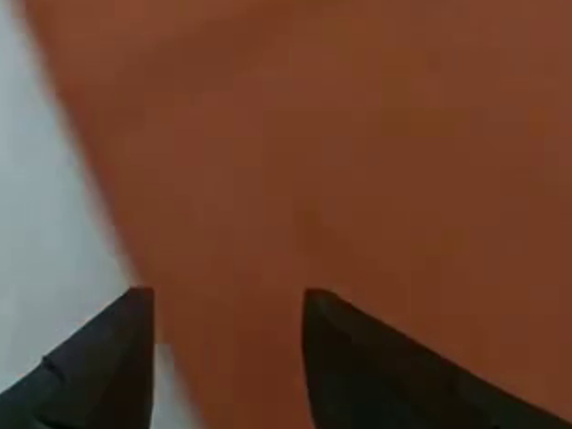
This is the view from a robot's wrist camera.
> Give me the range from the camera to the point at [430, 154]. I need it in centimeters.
13.5 centimeters
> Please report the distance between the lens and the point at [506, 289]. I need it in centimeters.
13.3 centimeters
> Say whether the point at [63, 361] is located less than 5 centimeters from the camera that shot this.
Nope
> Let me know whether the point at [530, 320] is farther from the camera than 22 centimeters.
Nope
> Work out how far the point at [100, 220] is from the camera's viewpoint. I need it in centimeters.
13.1 centimeters
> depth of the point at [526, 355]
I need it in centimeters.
13.2 centimeters
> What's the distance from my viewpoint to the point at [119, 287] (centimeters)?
13.2 centimeters
